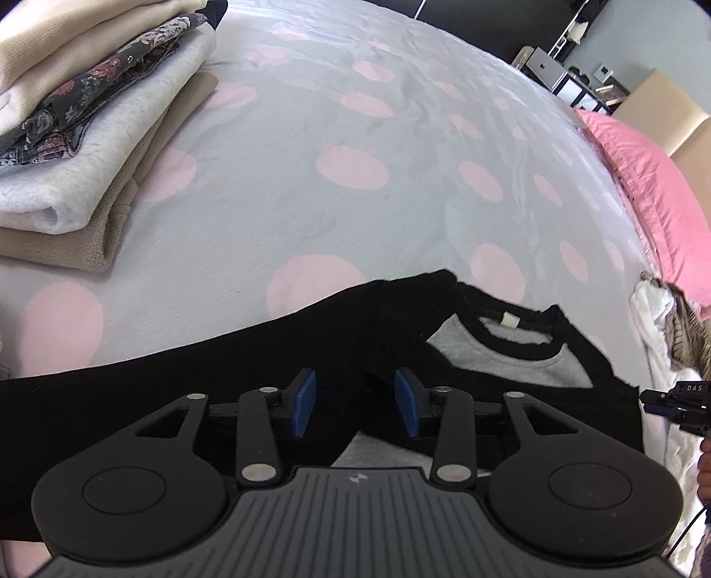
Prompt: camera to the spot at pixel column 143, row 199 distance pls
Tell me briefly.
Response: About 0.215 m.

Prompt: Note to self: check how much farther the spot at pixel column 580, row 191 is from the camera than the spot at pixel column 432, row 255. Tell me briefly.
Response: It's 0.266 m farther away.

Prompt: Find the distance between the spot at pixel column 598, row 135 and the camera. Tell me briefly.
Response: The camera is 0.799 m from the spot at pixel column 598, row 135.

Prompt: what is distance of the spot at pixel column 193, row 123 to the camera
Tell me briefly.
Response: Roughly 0.271 m from the viewpoint.

